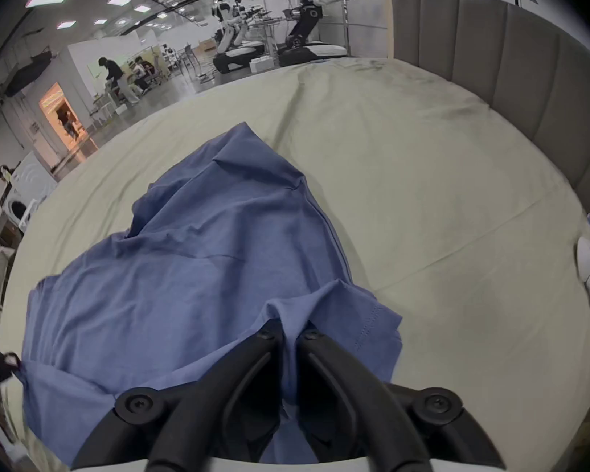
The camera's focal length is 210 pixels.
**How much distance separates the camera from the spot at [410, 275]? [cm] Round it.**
14 centimetres

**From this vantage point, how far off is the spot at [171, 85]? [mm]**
3333 millimetres

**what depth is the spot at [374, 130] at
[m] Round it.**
0.26 metres

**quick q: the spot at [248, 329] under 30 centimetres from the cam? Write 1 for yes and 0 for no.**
1

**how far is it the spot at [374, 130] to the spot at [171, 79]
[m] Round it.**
6.68 metres

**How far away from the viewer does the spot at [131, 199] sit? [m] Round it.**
0.26 metres

